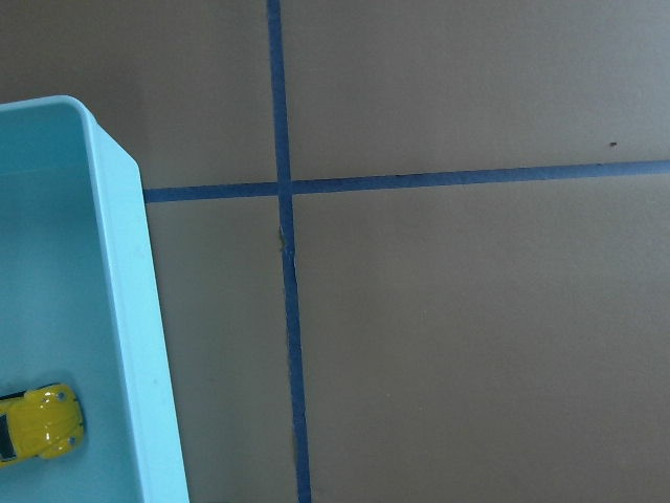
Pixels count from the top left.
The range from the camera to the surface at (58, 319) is 353 millimetres.
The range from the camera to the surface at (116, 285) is 269 millimetres.
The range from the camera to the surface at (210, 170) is 364 millimetres.
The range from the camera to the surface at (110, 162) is 290 millimetres.
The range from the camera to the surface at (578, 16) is 383 millimetres.
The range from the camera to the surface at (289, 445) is 361 millimetres.
